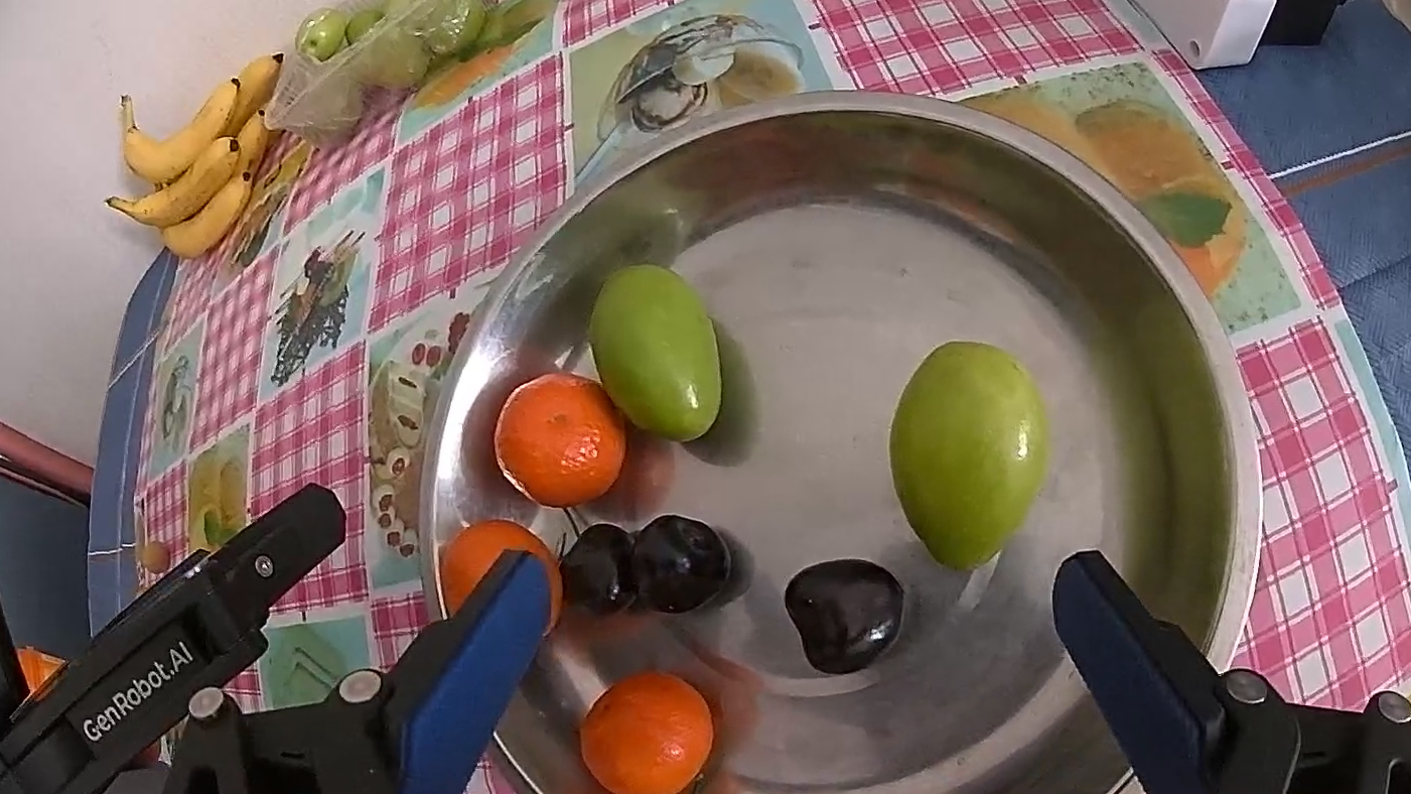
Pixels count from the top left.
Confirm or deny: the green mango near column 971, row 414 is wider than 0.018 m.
yes
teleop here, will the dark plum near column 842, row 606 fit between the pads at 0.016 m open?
no
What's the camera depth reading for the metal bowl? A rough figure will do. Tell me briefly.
About 0.20 m from the camera.
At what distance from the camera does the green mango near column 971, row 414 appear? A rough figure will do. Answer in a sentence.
That's 0.14 m.
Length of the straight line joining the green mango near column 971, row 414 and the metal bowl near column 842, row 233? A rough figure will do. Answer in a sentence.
I'd say 0.09 m.
